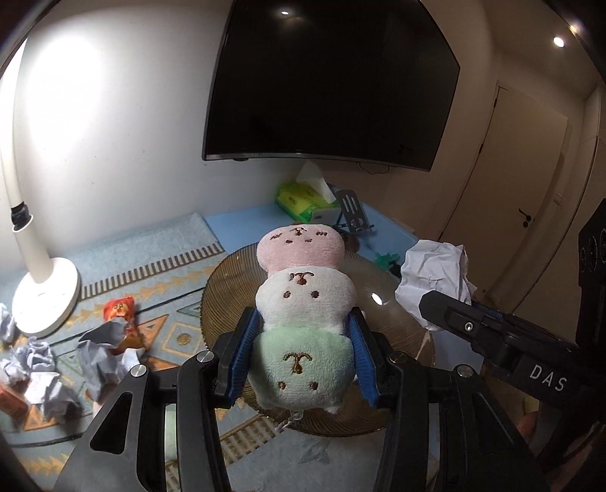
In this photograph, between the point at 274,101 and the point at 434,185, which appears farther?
the point at 434,185

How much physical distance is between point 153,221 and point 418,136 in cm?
78.7

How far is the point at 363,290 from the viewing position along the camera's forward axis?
32.4cm

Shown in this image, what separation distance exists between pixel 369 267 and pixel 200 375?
0.303 m

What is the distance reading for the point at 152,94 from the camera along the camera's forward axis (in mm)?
242

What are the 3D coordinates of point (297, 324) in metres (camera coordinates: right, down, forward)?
(-0.001, 0.034, 0.106)

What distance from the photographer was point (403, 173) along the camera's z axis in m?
0.898

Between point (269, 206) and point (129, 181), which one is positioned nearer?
point (129, 181)

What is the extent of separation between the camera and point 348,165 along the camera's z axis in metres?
0.642

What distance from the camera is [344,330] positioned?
0.109 m

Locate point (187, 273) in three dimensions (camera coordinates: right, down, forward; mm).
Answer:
(-173, 31, 325)

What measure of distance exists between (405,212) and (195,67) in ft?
3.890

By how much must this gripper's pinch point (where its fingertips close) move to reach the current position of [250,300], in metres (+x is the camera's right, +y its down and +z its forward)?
(-0.062, 0.026, 0.152)

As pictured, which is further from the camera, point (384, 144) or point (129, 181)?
point (384, 144)

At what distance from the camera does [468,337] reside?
94mm

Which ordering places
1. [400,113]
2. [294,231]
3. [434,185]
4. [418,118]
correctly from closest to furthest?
[294,231], [400,113], [418,118], [434,185]

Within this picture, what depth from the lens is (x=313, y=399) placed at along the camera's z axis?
8.6cm

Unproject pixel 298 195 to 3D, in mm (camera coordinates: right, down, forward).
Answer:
(-4, -129, 511)

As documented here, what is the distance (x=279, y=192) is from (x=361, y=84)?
0.315 meters

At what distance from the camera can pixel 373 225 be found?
460mm

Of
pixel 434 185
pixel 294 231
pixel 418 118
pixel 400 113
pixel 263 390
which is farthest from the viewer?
pixel 434 185

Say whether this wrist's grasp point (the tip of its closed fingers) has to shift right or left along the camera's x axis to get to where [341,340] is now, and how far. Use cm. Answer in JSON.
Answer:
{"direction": "right", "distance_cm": 1.9}

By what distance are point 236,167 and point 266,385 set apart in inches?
17.06

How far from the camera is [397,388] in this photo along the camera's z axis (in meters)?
0.064

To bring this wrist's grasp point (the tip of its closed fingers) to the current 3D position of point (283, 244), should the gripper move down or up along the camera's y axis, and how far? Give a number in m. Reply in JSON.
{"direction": "up", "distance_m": 0.040}

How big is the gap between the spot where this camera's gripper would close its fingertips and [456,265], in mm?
110

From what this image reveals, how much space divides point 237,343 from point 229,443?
0.170 m
